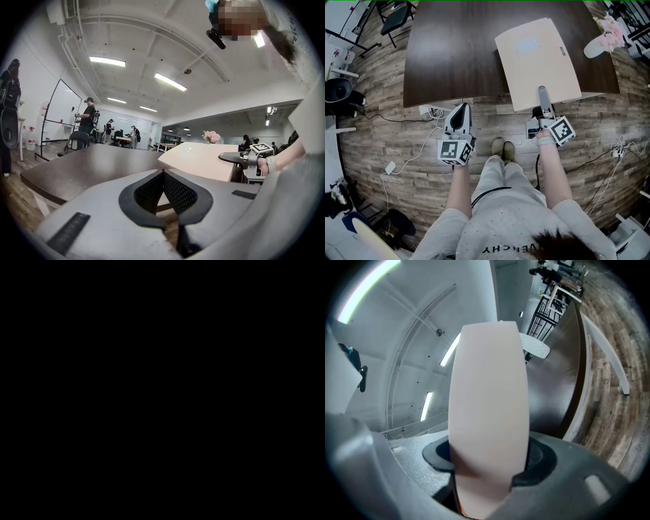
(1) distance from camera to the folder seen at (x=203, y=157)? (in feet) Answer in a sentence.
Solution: I'd say 0.9 feet.
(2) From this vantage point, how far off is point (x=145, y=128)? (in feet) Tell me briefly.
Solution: About 19.0 feet from the camera.
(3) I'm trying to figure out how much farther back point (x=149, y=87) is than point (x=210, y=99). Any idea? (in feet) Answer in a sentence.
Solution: My estimate is 3.8 feet.
